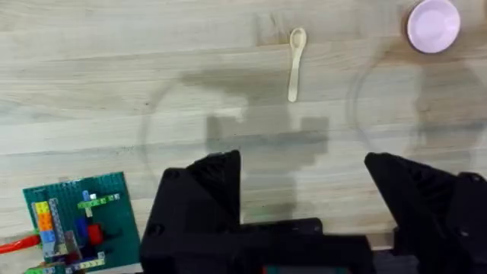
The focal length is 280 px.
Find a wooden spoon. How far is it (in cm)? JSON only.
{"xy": [295, 64], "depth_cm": 42.8}
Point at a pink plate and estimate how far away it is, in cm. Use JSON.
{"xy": [434, 26], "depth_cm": 42.1}
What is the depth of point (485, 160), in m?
0.464
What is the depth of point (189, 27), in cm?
41.6
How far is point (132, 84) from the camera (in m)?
0.426
